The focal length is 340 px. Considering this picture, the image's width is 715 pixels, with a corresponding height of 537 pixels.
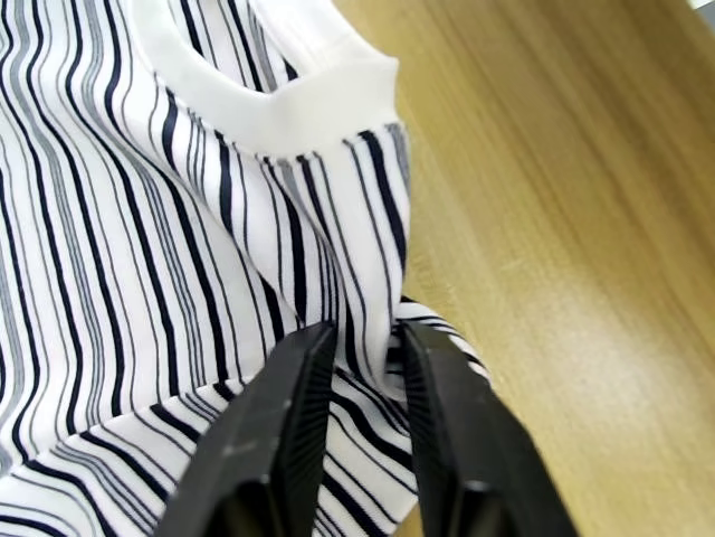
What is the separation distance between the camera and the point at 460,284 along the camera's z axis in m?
0.129

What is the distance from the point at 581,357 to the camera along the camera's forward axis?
120 millimetres

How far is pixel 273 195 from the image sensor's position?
103 millimetres

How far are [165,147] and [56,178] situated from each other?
2.32 inches

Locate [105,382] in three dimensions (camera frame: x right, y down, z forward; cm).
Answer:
(-9.2, 3.2, 12.1)

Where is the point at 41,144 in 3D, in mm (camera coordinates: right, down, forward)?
(-136, -63, 142)

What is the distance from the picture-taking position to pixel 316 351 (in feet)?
0.250

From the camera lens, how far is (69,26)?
14.9cm

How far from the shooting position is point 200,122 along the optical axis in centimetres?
11.9

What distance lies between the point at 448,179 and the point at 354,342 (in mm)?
84

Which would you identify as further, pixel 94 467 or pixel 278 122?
pixel 94 467

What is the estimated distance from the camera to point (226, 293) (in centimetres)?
11.6

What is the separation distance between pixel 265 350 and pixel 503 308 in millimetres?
87

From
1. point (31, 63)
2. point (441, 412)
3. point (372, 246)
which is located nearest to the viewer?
point (441, 412)

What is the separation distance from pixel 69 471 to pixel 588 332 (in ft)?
0.628

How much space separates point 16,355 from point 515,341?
7.35 inches

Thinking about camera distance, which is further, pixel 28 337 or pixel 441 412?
pixel 28 337

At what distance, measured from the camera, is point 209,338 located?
11.7cm

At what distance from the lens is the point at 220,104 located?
0.366 ft

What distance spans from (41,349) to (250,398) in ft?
0.380

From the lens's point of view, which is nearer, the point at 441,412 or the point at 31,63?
the point at 441,412

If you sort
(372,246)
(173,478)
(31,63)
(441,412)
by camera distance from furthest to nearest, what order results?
1. (31,63)
2. (173,478)
3. (372,246)
4. (441,412)

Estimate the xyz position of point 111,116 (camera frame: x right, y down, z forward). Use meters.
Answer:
(-0.099, -0.069, 0.133)
